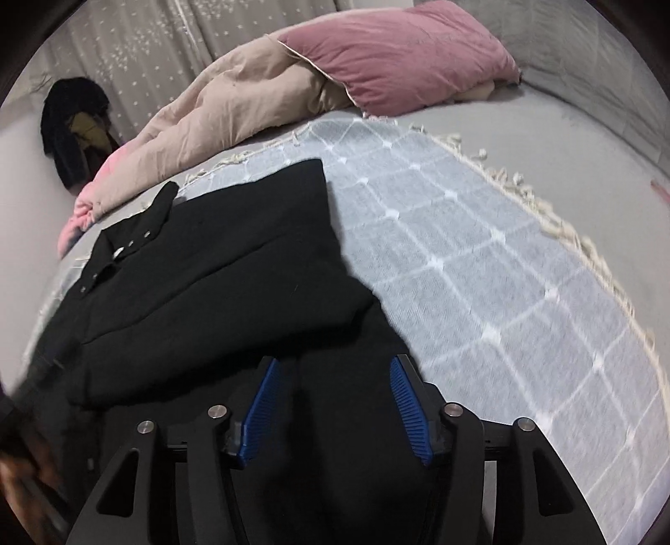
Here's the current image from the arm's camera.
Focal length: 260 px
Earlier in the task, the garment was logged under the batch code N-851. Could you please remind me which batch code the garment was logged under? Batch code N-851.
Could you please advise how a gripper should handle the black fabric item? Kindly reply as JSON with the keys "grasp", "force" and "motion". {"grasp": "pinch a free edge or corner of the cloth", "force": "light but firm enough to stop slipping", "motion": "lift slowly, then fold or lay it down smoothly without dragging the cover beneath"}
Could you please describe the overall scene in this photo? A black garment is spread out, partly folded, on a pale blue-grey cover with a white lattice pattern and a tasselled edge. Behind it are rumpled beige and pink bedding and a patterned grey curtain, with a dark item hanging at the left. Two black gripper fingers with blue pads reach in from the bottom.
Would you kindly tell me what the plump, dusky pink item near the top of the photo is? It appears to be a pillow or cushion.
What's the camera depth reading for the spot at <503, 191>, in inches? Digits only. 9.2
